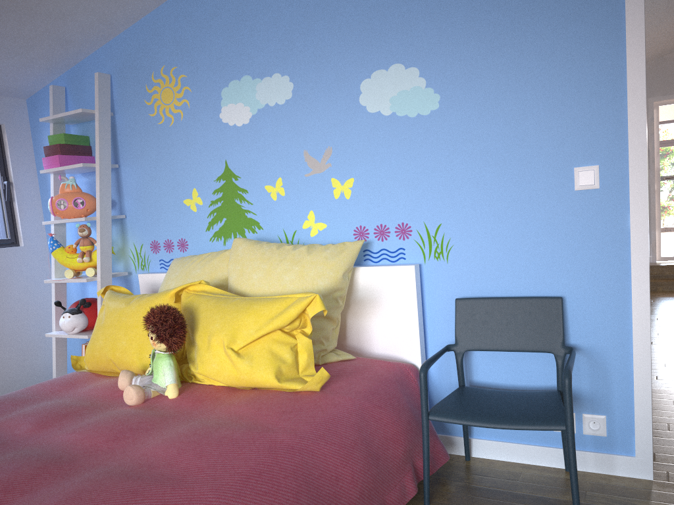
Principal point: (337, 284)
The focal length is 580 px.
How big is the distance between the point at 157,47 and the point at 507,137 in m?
1.79

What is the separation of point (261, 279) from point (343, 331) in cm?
44

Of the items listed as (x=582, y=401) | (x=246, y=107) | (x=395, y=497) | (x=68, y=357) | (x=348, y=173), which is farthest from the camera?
(x=68, y=357)

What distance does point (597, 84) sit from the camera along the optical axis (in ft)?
6.50

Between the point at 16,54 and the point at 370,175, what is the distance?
1910 mm

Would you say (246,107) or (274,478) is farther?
(246,107)

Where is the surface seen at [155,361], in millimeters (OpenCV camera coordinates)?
(-635, 271, 2034)

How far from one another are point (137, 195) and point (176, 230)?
12.5 inches

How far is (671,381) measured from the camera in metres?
3.92

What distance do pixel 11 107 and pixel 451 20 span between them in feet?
8.37

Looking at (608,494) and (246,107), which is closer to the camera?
(608,494)

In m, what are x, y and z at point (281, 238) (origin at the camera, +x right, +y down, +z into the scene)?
(-0.26, -0.21, 2.69)

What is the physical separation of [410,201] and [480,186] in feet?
0.95

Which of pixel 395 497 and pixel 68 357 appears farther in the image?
pixel 68 357

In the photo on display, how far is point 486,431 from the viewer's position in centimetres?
236

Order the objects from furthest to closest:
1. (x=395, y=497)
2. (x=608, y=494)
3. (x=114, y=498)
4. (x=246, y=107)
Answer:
(x=246, y=107) > (x=608, y=494) > (x=395, y=497) > (x=114, y=498)

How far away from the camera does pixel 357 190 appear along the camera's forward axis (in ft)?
8.11

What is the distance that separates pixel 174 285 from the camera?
2.58 m

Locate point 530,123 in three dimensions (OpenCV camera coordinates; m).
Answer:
(0.70, -0.58, 2.10)

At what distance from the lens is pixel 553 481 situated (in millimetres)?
2131

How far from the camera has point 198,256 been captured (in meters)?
2.66

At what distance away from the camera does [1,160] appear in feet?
10.8

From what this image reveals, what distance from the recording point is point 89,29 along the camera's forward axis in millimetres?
2856
